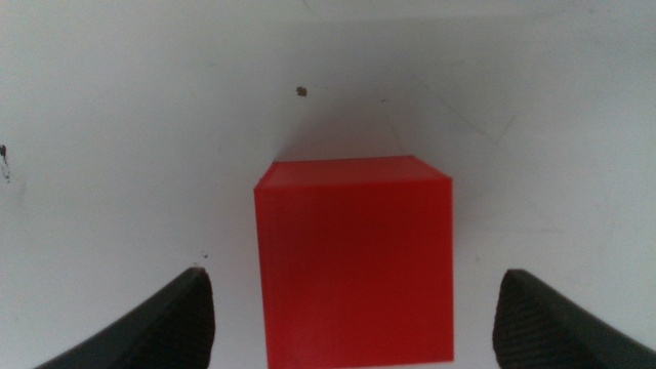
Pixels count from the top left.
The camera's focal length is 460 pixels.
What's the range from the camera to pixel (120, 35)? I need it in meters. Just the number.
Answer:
0.152
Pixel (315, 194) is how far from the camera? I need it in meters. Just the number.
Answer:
0.114
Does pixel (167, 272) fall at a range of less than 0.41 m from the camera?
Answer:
Yes
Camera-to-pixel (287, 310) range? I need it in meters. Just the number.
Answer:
0.119
